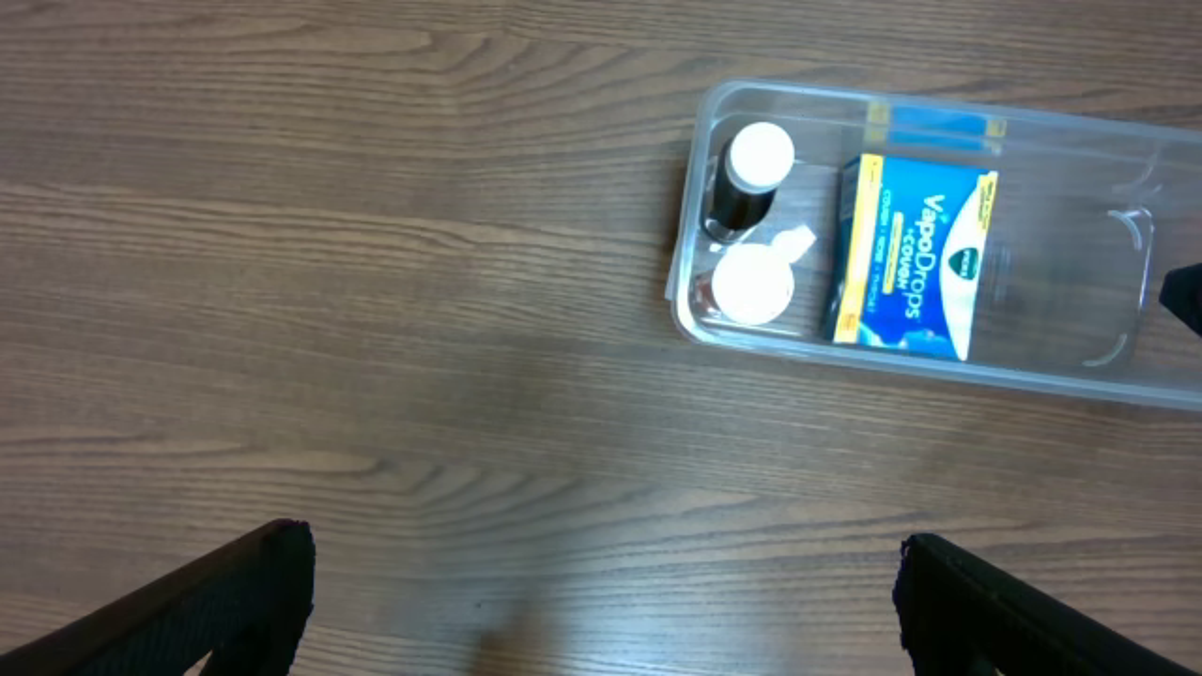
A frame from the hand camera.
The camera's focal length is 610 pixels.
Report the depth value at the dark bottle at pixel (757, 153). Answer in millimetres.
I'd estimate 283mm.
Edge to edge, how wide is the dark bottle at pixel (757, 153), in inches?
I'd estimate 1.2in.
